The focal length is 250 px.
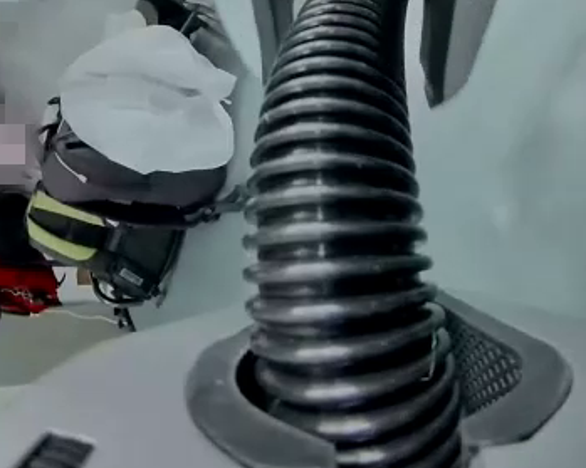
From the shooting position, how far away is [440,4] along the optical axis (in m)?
0.052

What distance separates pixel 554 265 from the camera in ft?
0.786

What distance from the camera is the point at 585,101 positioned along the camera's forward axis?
17.5 cm

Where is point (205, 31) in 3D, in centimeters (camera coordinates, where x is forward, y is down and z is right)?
(80.5, -73.7, -39.1)

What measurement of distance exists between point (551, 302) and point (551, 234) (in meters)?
0.102

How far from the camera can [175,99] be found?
1.773 ft

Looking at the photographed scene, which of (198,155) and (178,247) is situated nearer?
(198,155)

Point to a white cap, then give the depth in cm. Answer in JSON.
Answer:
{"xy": [140, 145], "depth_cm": 40.9}

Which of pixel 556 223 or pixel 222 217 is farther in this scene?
pixel 222 217

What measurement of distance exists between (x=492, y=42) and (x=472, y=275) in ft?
1.314

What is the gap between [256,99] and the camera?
59.4 centimetres

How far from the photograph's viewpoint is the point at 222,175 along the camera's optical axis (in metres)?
0.653

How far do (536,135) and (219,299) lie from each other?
0.761 meters

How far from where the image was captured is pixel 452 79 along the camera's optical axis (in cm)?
7.0

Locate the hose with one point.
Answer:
(341, 245)

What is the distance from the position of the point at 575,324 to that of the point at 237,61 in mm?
963

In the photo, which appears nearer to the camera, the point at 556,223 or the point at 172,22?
the point at 556,223

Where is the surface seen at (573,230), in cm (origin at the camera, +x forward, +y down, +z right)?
(21.8, 2.2, 37.4)

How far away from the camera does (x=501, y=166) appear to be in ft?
0.913
